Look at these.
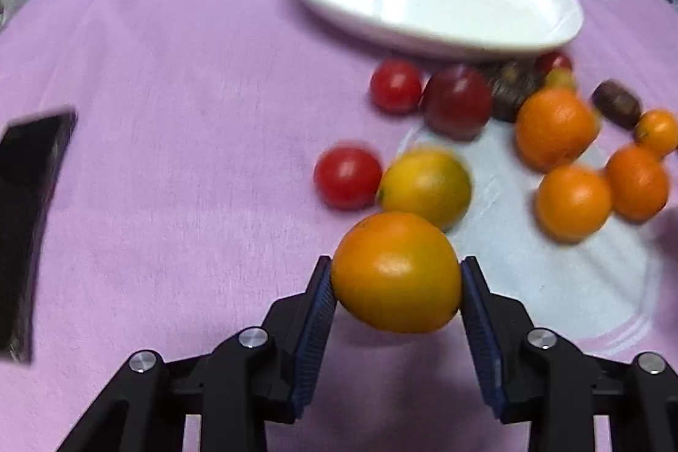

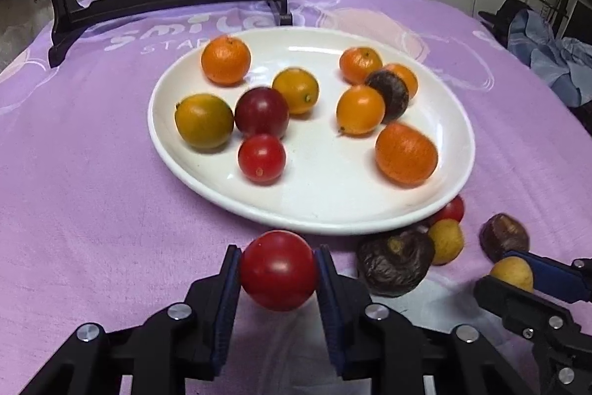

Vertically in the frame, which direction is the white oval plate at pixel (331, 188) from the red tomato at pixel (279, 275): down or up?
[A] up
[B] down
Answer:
[A] up
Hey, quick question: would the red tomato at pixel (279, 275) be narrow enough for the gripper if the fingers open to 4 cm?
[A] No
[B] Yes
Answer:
[B] Yes
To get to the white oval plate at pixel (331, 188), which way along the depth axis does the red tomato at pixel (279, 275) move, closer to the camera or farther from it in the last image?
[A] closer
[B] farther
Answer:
[B] farther
